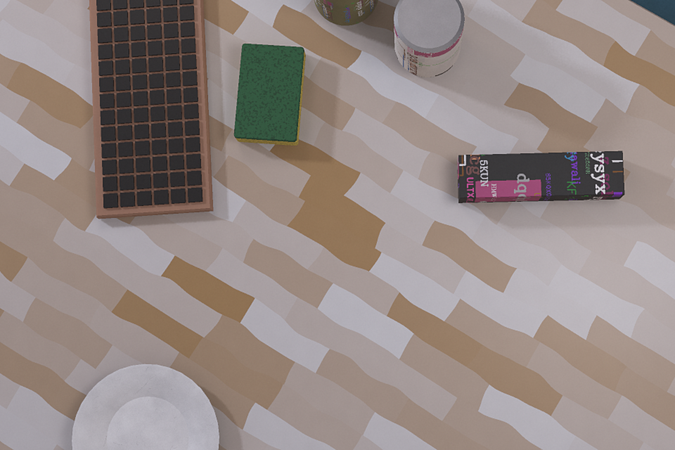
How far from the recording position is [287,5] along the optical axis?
1.422m

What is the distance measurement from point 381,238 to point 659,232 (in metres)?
0.305

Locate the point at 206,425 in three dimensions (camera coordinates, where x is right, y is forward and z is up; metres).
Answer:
(-0.142, 1.350, -0.218)

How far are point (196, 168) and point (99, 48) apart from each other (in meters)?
0.179

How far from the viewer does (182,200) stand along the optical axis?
1.381 m

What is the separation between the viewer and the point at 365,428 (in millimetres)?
1354

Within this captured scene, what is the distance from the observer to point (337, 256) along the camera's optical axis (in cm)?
138.0

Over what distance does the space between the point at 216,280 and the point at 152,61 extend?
258 mm

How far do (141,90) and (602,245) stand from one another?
542mm

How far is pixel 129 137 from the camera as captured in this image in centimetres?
139.4

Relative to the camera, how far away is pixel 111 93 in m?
1.405

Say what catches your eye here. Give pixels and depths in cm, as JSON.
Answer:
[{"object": "box", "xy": [541, 176], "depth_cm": 134.3}, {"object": "can", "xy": [428, 35], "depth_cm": 129.5}]

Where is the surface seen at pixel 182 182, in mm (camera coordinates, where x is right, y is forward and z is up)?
(-172, 1384, 47)

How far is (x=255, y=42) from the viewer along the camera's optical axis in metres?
1.418

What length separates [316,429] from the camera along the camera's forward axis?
4.450ft
